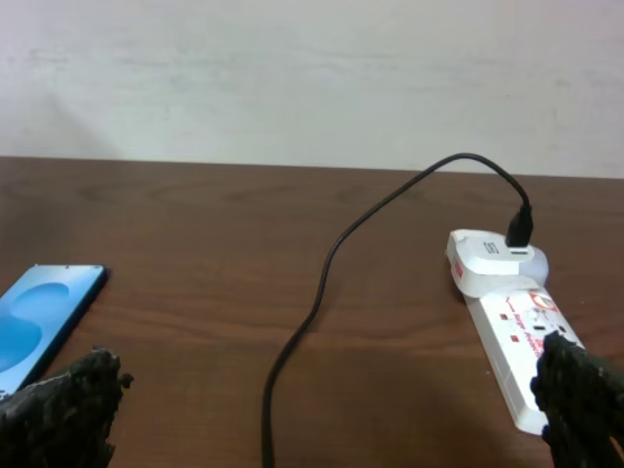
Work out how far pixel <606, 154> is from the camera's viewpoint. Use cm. 57.5 centimeters or so.
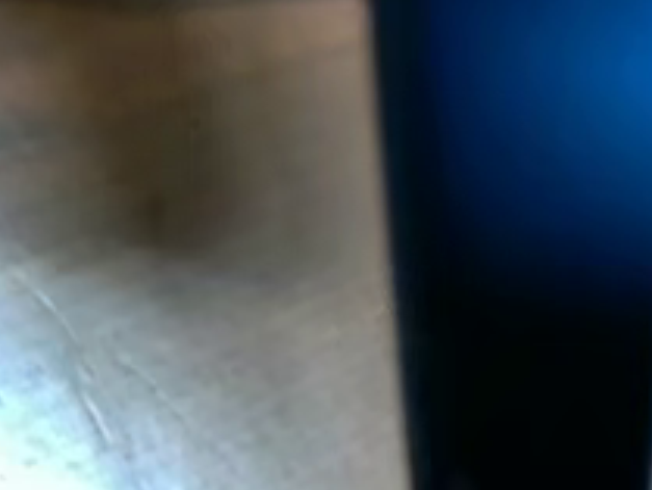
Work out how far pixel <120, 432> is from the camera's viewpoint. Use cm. 18.5 centimeters or so.
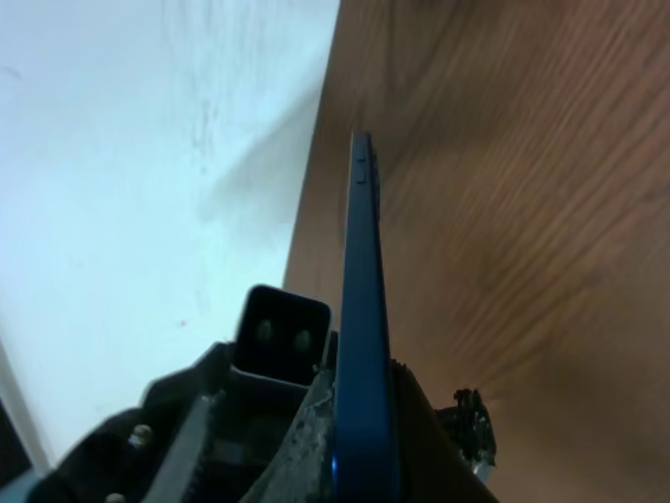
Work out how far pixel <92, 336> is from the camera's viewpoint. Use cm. 55.9 centimeters or so.
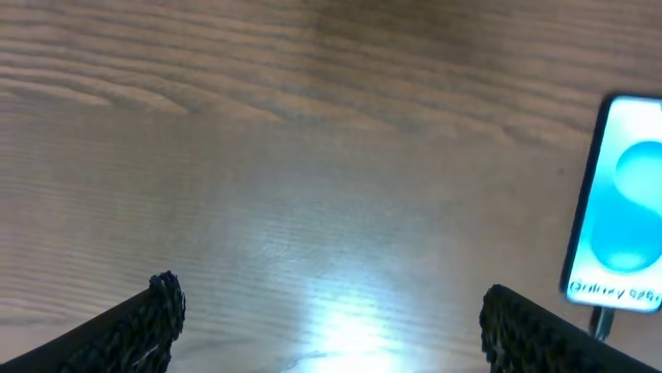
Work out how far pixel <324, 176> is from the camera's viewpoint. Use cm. 26.0 centimeters or so.
